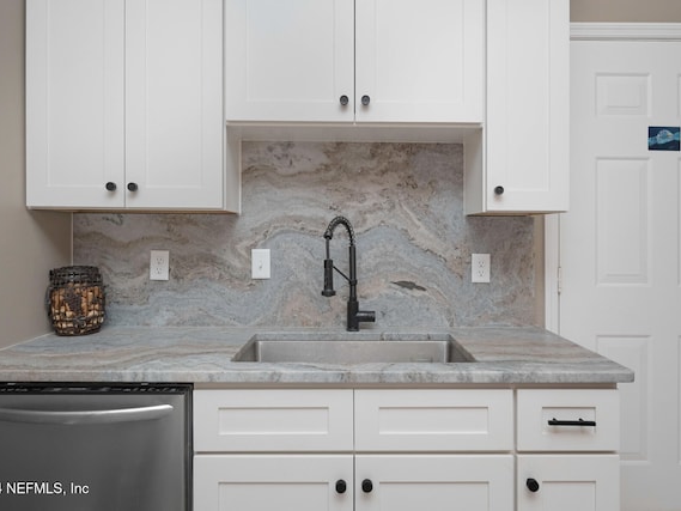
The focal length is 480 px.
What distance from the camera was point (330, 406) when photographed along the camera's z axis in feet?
4.34

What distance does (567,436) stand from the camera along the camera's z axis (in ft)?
4.31

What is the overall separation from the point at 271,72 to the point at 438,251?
939 millimetres

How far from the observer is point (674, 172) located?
6.59 ft

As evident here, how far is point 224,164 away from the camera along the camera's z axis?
165cm

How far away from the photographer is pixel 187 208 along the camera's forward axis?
1.66m

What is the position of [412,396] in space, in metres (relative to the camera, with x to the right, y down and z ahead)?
(0.20, 0.39, 1.32)

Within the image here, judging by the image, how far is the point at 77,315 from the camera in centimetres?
173

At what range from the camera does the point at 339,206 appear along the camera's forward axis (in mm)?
1963

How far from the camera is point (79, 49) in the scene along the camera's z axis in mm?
1614

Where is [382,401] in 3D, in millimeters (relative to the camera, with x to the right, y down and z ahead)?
(115, 400, 1323)

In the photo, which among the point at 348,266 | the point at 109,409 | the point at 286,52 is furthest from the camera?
the point at 348,266

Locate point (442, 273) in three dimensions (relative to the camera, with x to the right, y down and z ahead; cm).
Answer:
(41, 7, 197)

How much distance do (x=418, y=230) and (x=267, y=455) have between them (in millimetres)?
1051

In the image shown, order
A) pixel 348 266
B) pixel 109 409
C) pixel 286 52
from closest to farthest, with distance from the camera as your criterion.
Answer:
pixel 109 409
pixel 286 52
pixel 348 266

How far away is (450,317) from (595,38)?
1.31 meters

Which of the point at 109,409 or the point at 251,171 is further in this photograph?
the point at 251,171

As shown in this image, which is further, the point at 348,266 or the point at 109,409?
the point at 348,266

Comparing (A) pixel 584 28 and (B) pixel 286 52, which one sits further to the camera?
(A) pixel 584 28

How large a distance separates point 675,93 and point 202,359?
7.00 feet

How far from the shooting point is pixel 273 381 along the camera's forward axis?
4.29 feet

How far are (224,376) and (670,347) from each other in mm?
1846

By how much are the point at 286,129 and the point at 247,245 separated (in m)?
0.50
